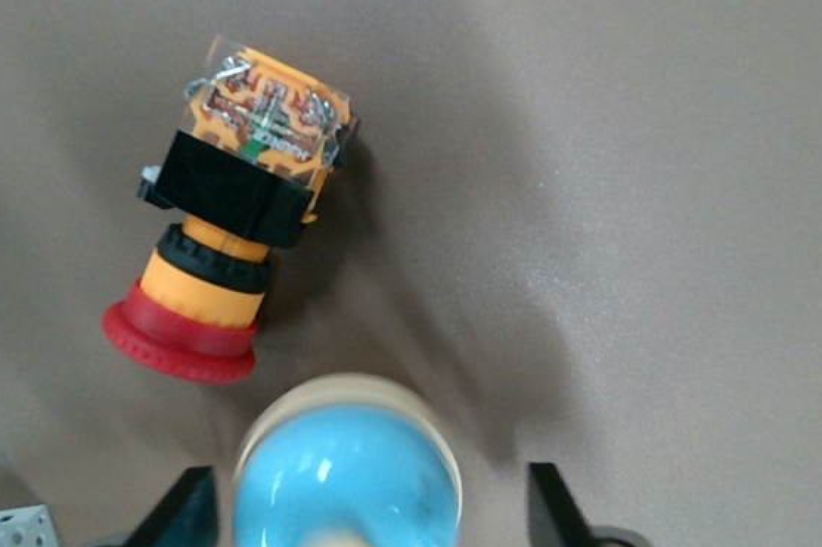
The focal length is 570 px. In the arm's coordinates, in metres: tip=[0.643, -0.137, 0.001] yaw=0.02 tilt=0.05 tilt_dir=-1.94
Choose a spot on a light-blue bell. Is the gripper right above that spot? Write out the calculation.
Light-blue bell: at (347, 504)
Going straight down, the gripper lands at: (371, 478)
Offset right in the picture ≈ -0.004 m
Offset up in the picture ≈ 0.011 m (as if seen from straight overhead; perspective puts the point's pixel below the landing spot)
Picture right, in the arm's axes = (cos(yaw), sin(yaw)) = (cos(0.02), sin(0.02)) = (1.000, 0.020)
Picture up, in the arm's axes = (-sin(yaw), cos(yaw)) = (-0.020, 1.000)
Move = offset right × picture right + offset up × picture up = -0.004 × (1.000, 0.020) + 0.011 × (-0.020, 1.000) = (-0.004, 0.011) m
Goal = tip + move = (0.643, -0.137) + (-0.004, 0.011) = (0.639, -0.126) m
Length of the move = √((-0.004)² + 0.011²) = 0.012 m
Lined up (within 0.02 m)? 0.012 < 0.02, so yes
